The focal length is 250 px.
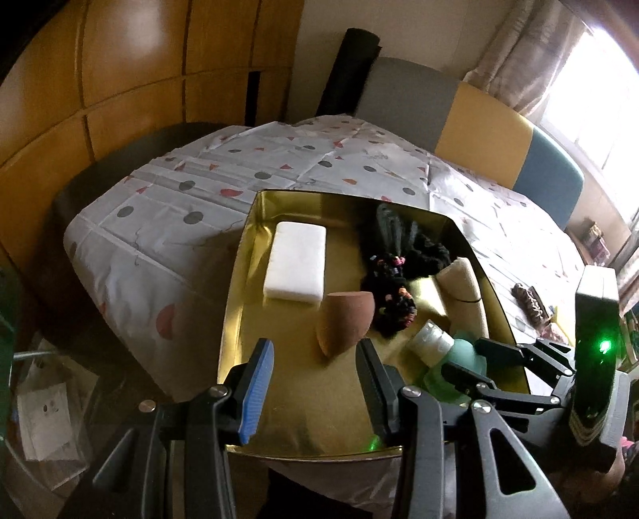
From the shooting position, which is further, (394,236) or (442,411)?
(394,236)

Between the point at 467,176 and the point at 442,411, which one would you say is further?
the point at 467,176

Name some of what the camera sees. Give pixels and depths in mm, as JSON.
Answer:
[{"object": "beige bandage roll", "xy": [463, 295], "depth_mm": 227}, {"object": "white sponge", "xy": [297, 260], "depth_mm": 254}, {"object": "cushioned bench", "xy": [479, 119], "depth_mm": 666}, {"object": "bottle", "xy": [443, 351], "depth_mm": 194}, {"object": "brown makeup sponge", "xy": [345, 319], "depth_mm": 198}]

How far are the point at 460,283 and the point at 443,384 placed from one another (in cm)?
10.8

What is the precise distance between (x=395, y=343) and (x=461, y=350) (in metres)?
0.068

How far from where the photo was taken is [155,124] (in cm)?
57.9

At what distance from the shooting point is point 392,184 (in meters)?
0.458

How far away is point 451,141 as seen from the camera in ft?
2.534

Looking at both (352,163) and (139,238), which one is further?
(352,163)

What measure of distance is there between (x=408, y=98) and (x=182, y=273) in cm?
104.3

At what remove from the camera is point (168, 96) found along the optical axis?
553mm

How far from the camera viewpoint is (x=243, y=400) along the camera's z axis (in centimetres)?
7.2

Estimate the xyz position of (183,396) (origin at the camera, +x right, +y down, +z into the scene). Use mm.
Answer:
(-112, 101, 171)

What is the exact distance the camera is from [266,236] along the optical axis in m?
0.302

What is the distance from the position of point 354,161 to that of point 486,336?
446mm

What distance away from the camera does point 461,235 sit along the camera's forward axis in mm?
291

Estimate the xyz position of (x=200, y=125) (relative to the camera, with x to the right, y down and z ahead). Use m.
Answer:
(-0.357, -0.482, 0.603)

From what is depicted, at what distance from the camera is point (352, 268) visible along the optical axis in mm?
287
